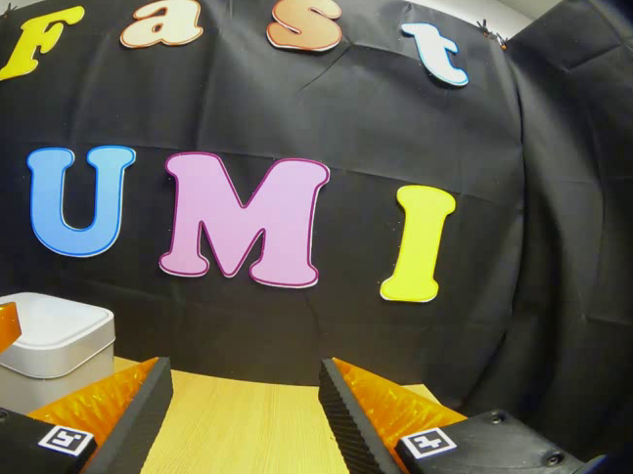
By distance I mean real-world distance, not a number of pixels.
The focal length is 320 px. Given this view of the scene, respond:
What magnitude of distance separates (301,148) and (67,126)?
21.84 inches

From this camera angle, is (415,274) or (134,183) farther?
(415,274)

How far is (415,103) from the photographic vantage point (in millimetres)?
665

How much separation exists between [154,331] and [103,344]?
313 millimetres

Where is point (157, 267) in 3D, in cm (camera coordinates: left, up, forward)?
(32.4, -7.2, 57.9)

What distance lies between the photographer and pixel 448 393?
2.485 ft

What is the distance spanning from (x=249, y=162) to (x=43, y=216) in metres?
0.505

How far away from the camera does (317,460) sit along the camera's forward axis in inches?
16.73

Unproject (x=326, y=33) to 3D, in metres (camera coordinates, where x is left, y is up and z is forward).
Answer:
(-0.066, 0.576, 0.635)

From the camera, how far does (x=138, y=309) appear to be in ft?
1.933

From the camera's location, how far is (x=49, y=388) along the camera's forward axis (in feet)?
0.668

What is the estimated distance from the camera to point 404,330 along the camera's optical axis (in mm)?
692

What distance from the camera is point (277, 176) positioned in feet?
1.951

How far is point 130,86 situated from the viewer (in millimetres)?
540

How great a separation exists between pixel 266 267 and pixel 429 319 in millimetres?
417

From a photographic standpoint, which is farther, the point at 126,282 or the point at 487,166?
the point at 487,166

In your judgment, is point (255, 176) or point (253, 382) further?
point (253, 382)

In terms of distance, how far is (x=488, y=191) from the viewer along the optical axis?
70.2cm

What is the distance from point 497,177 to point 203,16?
2.879 ft

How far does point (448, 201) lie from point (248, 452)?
703 mm

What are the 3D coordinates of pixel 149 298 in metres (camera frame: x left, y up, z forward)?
(0.352, -0.153, 0.588)
